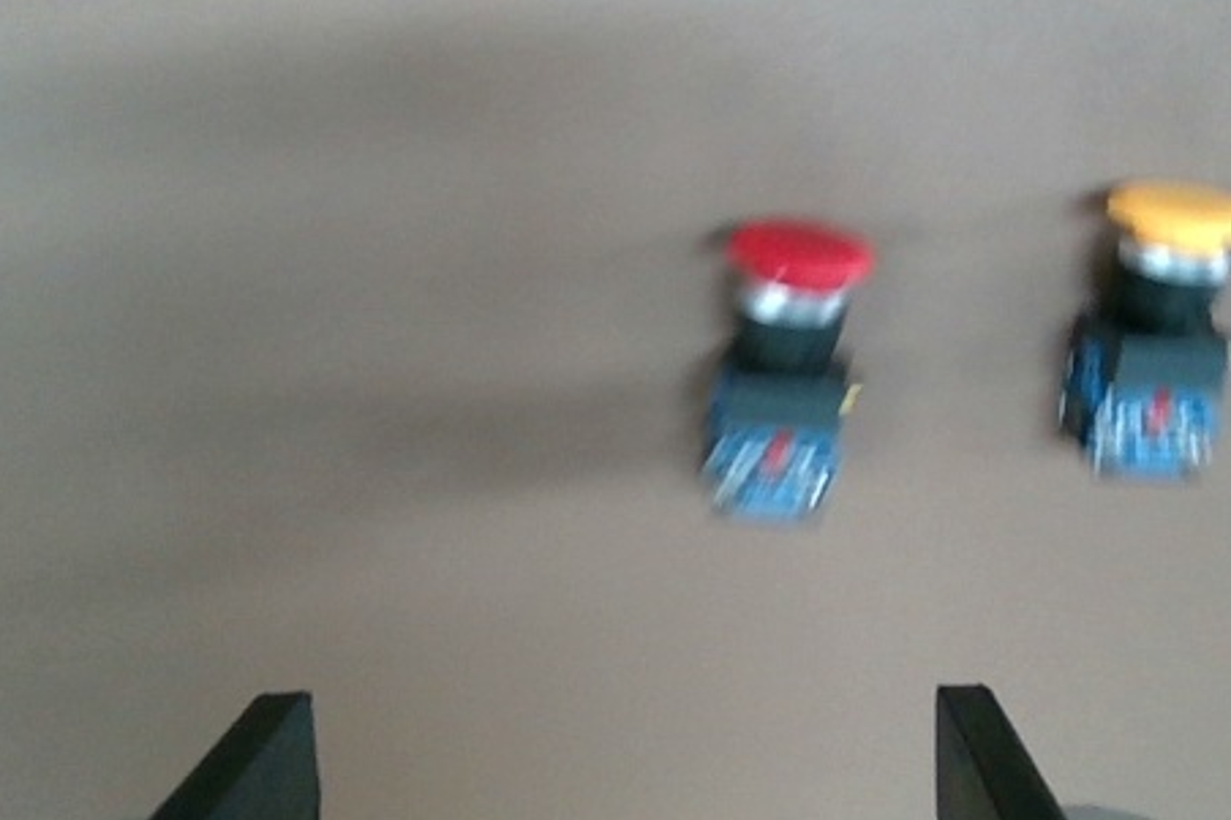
[request] If the red cap at x=807, y=257 is pushed straight away from the yellow-capped button at x=1175, y=216, which way does the red cap at x=807, y=257 slide in the image, left or right?
Options: right | left
[reply] left
[request] Working right-to-left across the frame, which of the yellow-capped button at x=1175, y=216 and the red cap at x=807, y=257 gets handled last, the red cap at x=807, y=257 or the yellow-capped button at x=1175, y=216?
Options: the yellow-capped button | the red cap
[reply] the red cap
